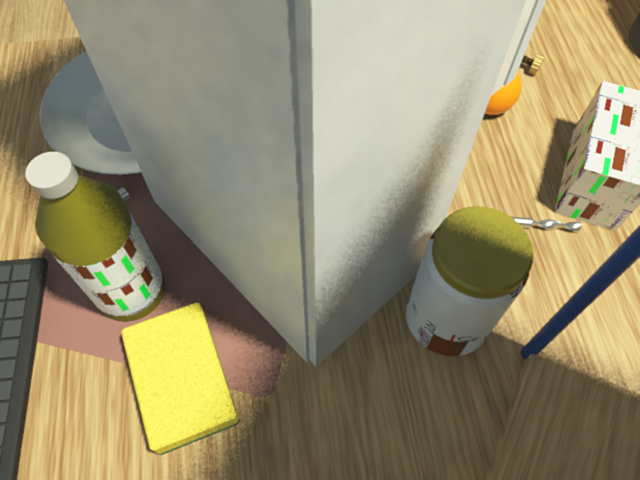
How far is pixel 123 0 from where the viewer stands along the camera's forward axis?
306 mm

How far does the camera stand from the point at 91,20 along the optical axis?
14.77 inches

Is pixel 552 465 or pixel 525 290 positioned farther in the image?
pixel 525 290

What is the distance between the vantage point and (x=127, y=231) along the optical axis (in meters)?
0.46

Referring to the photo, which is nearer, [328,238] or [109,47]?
[328,238]

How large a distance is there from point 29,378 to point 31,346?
1.12 inches

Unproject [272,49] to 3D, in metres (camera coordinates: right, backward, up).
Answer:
(-0.018, -0.217, 0.071)

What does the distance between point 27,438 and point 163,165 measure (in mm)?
263

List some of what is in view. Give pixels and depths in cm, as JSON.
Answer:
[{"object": "sponge", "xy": [178, 379], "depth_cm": 49.7}, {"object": "box", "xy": [604, 160], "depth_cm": 54.7}]

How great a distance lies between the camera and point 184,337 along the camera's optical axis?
0.52 meters

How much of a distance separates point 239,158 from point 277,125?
7.1 cm

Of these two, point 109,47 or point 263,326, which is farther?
point 263,326

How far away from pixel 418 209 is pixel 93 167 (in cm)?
36.4

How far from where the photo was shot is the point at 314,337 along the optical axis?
465 mm

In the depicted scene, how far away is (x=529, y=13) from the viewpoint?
402mm

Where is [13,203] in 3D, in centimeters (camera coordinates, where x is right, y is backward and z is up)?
(-32.4, -61.6, 3.9)

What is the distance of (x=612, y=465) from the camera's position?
1.558 feet

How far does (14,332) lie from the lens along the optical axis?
1.734ft
